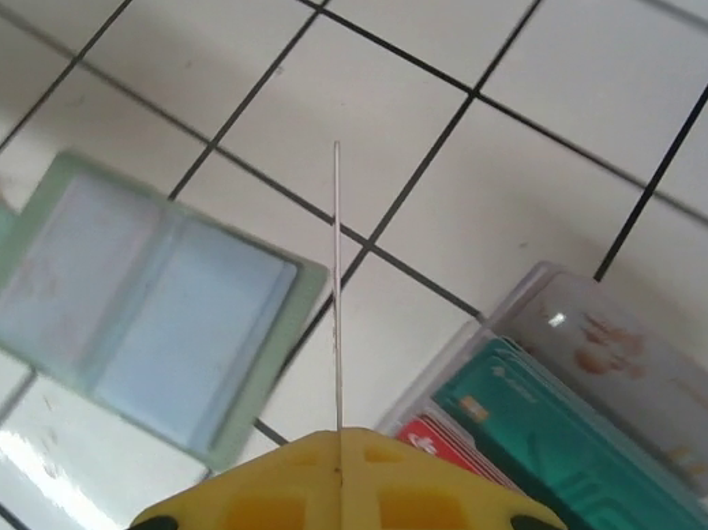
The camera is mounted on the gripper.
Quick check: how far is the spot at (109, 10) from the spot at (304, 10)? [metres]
About 0.115 meters
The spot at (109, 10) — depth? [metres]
About 0.304 meters
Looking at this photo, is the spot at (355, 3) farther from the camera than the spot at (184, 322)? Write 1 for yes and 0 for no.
1
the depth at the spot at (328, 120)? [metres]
About 0.283 meters
